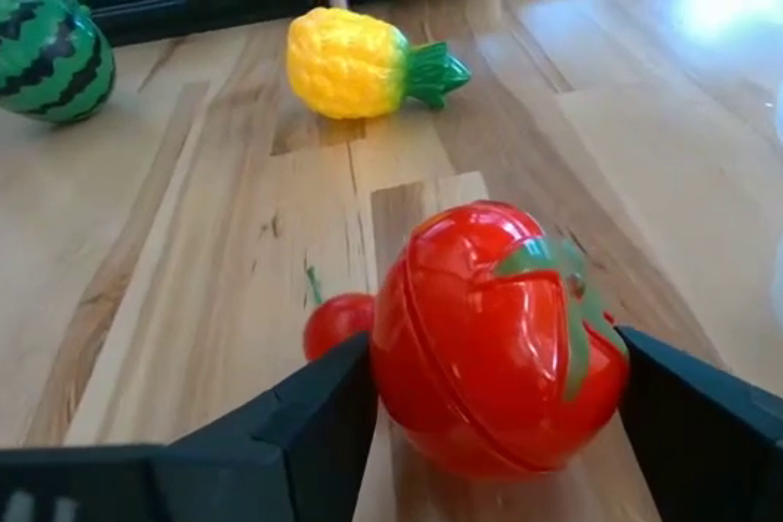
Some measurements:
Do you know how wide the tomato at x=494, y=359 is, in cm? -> 4.4
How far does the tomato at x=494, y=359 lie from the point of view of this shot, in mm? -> 76
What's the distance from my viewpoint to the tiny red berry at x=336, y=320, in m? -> 0.115
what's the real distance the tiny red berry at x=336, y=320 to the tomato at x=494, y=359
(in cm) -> 5.2
